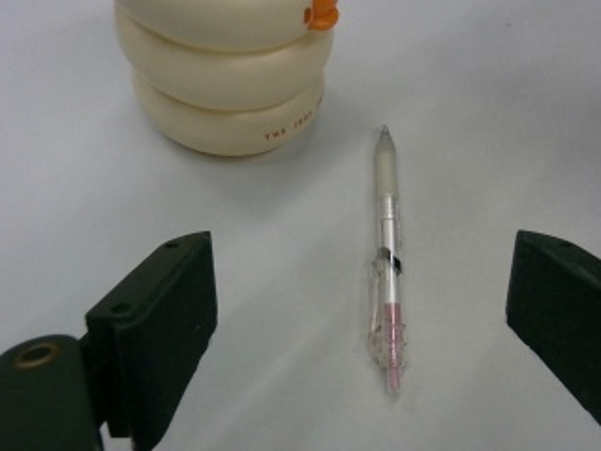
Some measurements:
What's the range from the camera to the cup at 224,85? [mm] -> 176
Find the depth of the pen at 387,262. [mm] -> 189
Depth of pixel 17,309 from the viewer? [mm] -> 173
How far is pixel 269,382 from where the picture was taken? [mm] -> 167
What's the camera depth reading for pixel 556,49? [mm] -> 310
